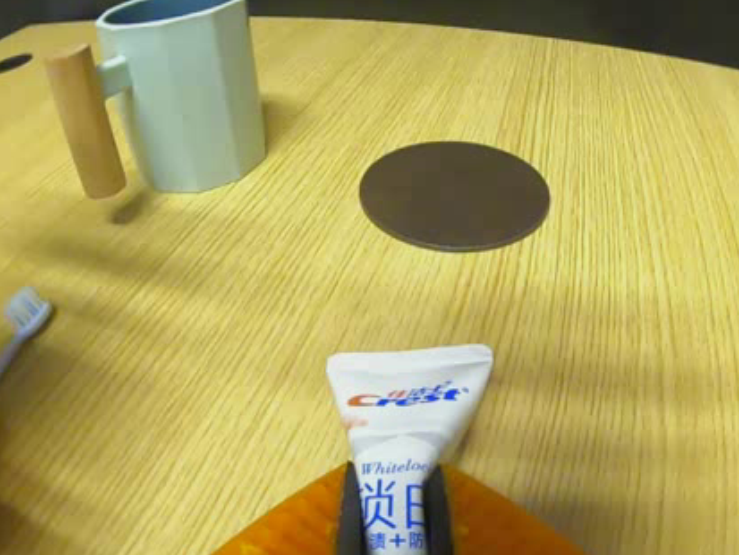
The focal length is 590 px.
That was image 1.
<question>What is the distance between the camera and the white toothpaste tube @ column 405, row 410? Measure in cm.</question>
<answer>15.8 centimetres.</answer>
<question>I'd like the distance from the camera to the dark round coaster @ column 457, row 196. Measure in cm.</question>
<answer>26.2 centimetres.</answer>
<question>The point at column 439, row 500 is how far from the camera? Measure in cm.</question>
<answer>12.3 centimetres.</answer>
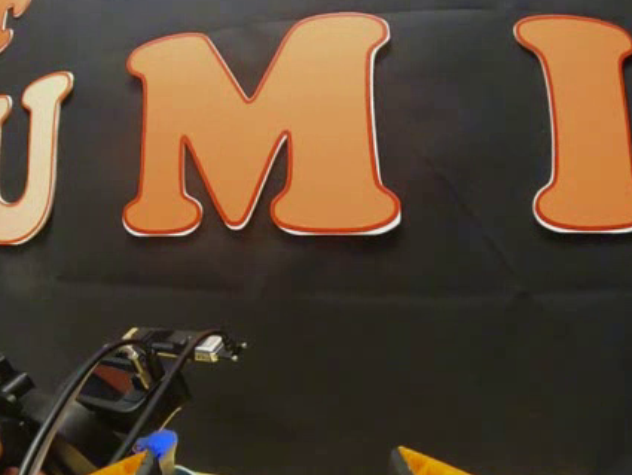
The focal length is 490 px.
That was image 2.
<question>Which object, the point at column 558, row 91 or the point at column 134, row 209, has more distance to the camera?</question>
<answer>The point at column 134, row 209.</answer>
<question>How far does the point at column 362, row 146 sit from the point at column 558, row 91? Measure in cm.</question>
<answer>24.3 centimetres.</answer>
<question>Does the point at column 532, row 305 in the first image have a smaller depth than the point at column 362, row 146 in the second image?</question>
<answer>Yes.</answer>
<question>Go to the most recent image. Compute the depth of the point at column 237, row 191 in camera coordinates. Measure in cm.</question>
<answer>56.3 centimetres.</answer>
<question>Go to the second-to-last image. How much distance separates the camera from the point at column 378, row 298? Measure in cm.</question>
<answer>21.9 centimetres.</answer>
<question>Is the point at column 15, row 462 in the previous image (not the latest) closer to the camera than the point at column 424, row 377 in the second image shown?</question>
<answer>Yes.</answer>
